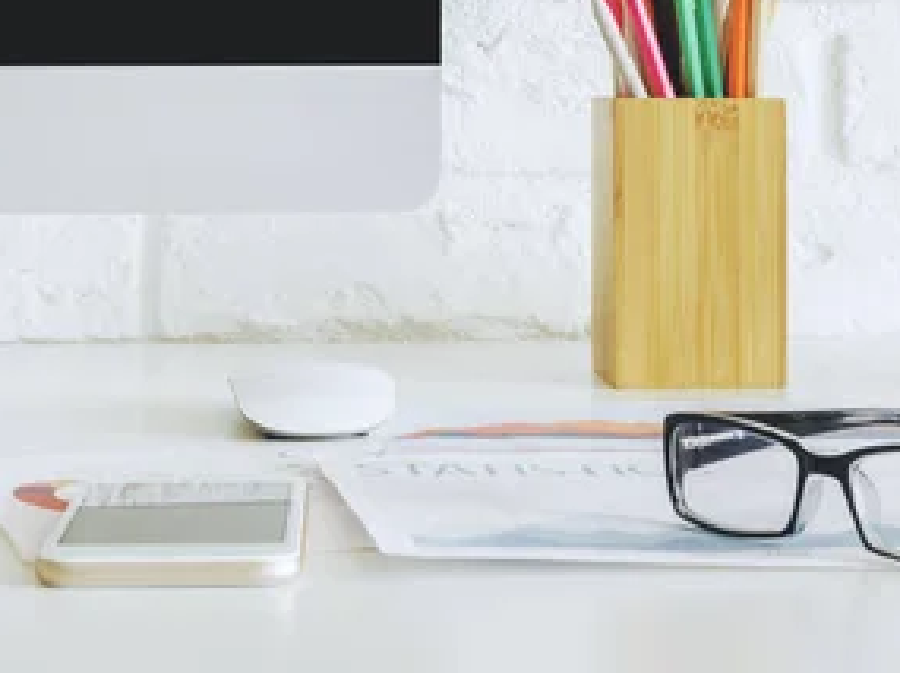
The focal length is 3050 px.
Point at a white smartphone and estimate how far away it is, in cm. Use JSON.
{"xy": [178, 535], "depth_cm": 83.8}
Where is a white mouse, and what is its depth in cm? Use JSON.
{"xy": [314, 399], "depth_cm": 100.8}
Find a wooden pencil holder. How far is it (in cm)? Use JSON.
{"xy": [690, 241], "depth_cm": 111.8}
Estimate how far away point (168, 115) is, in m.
1.071
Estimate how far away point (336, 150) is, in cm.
107.3
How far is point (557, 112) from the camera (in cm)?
127.8
